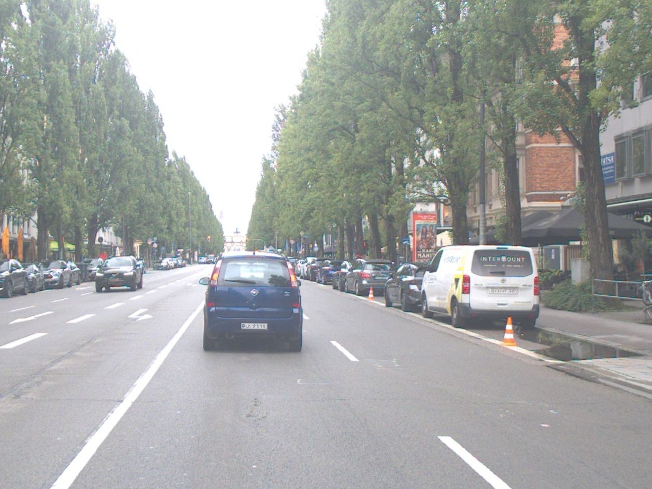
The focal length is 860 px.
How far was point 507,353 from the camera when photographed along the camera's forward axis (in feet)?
47.1

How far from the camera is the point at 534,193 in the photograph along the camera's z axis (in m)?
52.0

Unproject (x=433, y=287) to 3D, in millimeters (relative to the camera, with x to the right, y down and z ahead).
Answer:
(2801, 1089, 22642)

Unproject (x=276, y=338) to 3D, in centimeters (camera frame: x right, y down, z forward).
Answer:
(-82, 148, 1409)

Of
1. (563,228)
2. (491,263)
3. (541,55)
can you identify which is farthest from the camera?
(563,228)

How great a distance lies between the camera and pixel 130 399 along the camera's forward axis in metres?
9.08

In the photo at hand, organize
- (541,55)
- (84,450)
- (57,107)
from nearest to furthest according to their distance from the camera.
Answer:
(84,450)
(541,55)
(57,107)

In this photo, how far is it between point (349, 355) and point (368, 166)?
41.4m

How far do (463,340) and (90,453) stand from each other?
1114 cm

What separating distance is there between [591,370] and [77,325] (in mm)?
11589

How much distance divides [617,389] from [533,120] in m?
13.5

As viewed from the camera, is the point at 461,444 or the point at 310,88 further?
the point at 310,88

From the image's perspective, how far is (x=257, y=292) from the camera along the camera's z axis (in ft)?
44.1

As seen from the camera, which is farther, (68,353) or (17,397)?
(68,353)

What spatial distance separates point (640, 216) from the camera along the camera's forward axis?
118 feet

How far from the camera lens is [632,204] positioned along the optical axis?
122ft

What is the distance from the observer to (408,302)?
25.9 metres

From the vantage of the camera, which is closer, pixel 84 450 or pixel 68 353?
pixel 84 450

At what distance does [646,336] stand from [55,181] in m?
58.4

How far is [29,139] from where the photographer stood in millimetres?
53867

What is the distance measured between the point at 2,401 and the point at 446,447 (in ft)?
15.4

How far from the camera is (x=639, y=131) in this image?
37.4 meters

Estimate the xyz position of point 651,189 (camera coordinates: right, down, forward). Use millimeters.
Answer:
(13744, -2226, 37275)
